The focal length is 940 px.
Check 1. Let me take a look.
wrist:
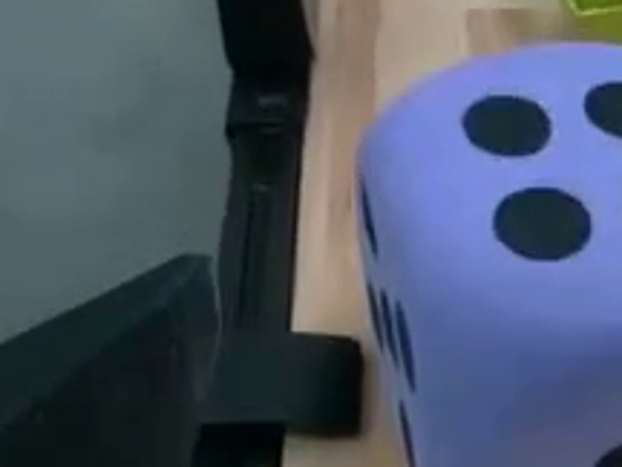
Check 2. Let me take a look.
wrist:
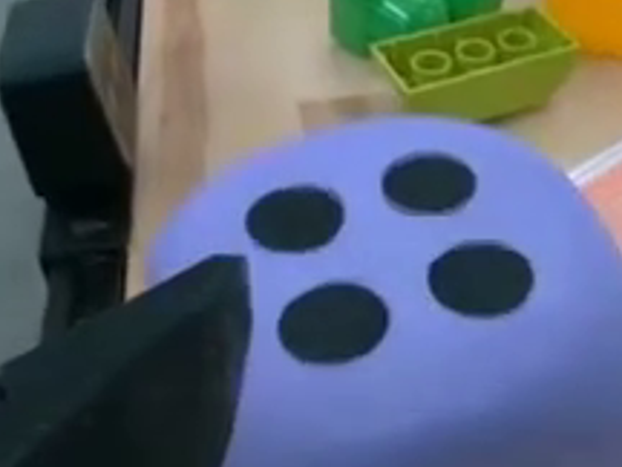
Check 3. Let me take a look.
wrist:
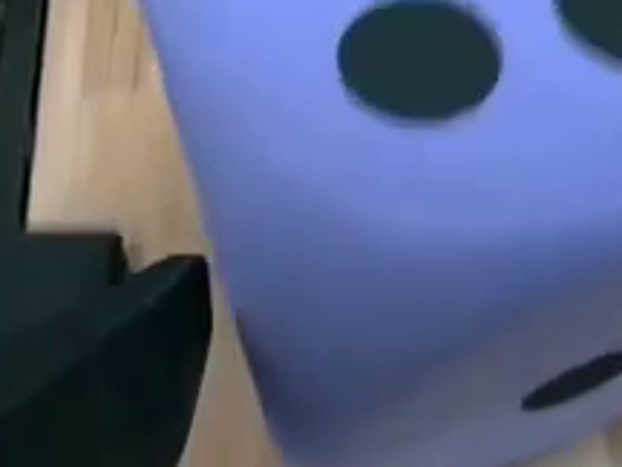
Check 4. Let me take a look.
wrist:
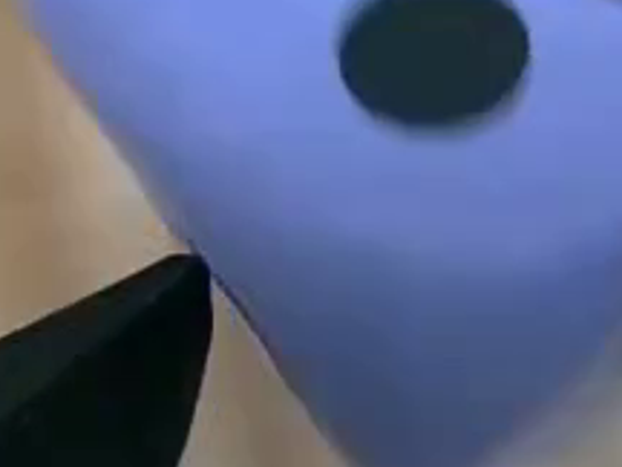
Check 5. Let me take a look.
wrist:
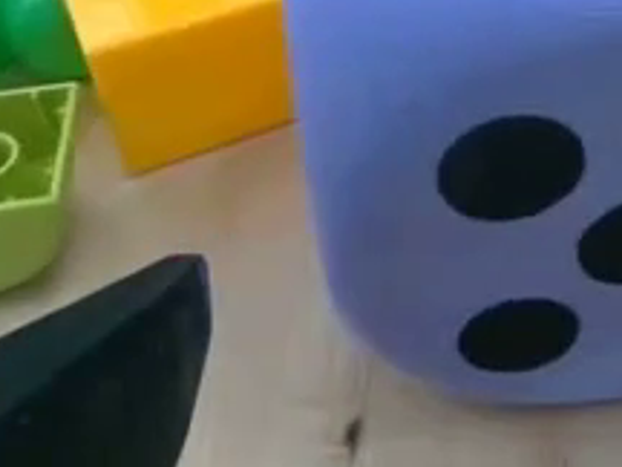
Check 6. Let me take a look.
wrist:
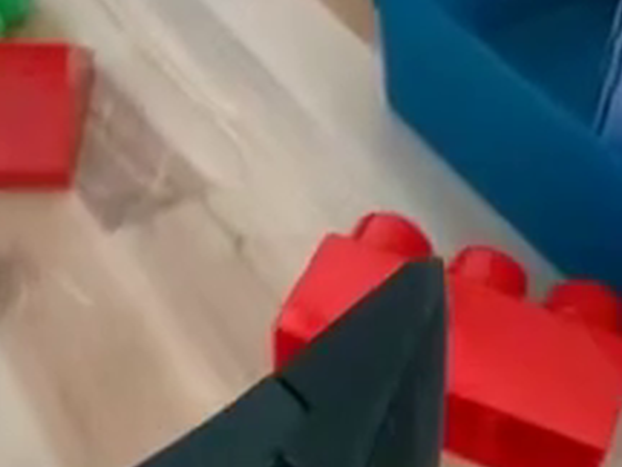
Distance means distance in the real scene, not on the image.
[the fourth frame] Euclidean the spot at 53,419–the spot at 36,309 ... 86 millimeters
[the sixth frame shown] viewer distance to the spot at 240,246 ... 325 millimeters
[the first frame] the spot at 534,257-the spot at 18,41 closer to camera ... The spot at 534,257
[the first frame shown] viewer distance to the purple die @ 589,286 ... 153 millimeters
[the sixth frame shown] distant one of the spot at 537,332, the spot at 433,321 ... The spot at 537,332
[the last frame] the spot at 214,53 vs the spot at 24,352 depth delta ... 94 millimeters
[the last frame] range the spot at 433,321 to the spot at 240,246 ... 237 millimeters
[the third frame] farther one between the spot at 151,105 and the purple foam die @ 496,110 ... The spot at 151,105
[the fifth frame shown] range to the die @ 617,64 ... 88 millimeters
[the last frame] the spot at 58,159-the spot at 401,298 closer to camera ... The spot at 401,298
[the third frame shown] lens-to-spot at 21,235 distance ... 172 millimeters
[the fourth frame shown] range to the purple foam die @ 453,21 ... 84 millimeters
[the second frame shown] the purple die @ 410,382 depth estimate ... 140 millimeters
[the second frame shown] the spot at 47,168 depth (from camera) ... 284 millimeters
